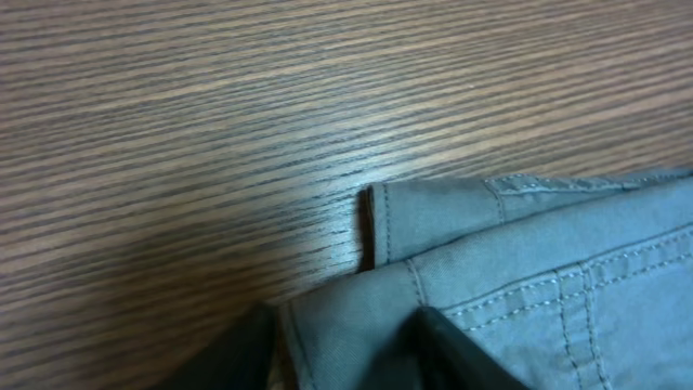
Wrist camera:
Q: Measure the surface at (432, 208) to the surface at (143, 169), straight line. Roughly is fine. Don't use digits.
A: nine centimetres
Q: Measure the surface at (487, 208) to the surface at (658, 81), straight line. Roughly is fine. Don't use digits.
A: eleven centimetres
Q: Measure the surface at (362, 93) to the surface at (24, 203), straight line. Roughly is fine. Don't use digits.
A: eleven centimetres
